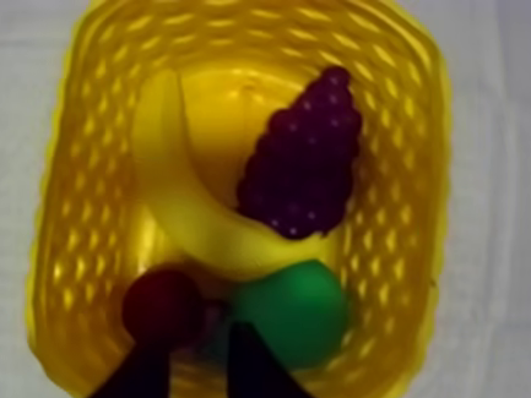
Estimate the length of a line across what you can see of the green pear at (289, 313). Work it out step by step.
Physical size ≈ 6.4 cm
Opposite edges: (232, 308), (348, 319)
Apparent size = √((348 − 232)² + (319 − 308)²) = 117 px
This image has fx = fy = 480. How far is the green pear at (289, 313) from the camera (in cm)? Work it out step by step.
Depth = focal length × physical size ÷ apparent size = 480 × 6.4 ÷ 117 = 26.3 cm
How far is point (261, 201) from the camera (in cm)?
26.3
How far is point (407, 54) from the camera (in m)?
0.224
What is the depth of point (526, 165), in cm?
30.8
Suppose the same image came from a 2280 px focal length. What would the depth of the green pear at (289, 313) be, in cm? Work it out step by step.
Depth = focal length × physical size ÷ apparent size = 2280 × 6.4 ÷ 117 = 124.7 cm
